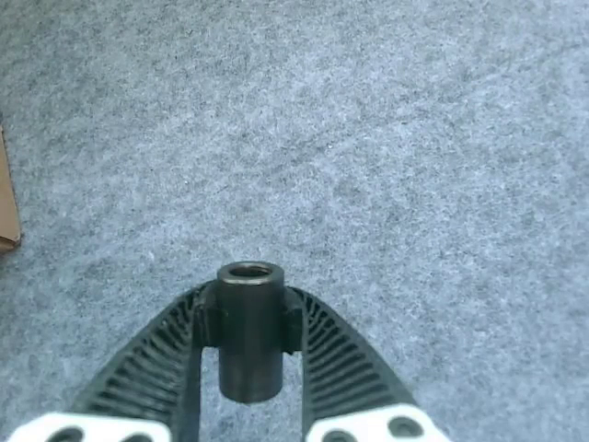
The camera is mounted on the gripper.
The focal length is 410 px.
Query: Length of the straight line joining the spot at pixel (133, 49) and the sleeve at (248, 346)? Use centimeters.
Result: 18.4 cm
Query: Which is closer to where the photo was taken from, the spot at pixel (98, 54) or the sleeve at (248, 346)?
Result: the sleeve at (248, 346)
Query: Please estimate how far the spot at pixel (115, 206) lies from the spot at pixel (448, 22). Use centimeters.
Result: 17.6 cm
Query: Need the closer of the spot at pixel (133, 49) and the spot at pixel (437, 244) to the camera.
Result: the spot at pixel (437, 244)
